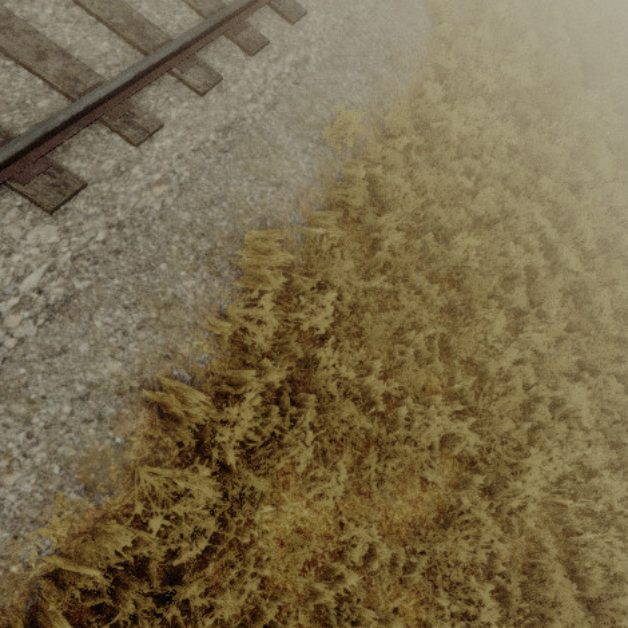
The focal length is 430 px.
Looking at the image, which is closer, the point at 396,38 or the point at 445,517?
the point at 445,517

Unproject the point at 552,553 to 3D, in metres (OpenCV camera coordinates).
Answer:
(2.87, 2.88, 4.95)

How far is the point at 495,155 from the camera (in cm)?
760

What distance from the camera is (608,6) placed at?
12.9m

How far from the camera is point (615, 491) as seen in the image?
5.19 m

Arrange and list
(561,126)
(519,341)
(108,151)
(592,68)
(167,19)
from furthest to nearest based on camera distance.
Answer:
1. (592,68)
2. (561,126)
3. (519,341)
4. (167,19)
5. (108,151)

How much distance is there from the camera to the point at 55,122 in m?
3.82

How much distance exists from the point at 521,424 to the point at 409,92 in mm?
5669

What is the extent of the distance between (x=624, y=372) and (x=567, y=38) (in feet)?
28.9

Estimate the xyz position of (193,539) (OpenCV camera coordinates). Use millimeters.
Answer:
(-1028, 1936, 3716)

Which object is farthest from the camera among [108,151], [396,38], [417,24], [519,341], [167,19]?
[417,24]

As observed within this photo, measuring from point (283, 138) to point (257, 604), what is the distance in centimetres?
496

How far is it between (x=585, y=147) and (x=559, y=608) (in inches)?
341

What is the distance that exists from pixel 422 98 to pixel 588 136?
4.43m

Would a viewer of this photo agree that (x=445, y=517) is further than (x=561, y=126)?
No

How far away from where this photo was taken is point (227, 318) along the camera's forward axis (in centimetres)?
433

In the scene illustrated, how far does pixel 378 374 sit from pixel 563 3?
1289cm

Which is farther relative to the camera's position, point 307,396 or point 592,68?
point 592,68

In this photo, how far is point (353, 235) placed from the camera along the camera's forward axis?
588 centimetres

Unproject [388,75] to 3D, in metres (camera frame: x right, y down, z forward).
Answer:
(1.20, -3.80, 6.80)

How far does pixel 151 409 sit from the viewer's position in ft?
12.3

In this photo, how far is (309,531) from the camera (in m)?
4.22

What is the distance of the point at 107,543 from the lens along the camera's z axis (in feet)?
11.1
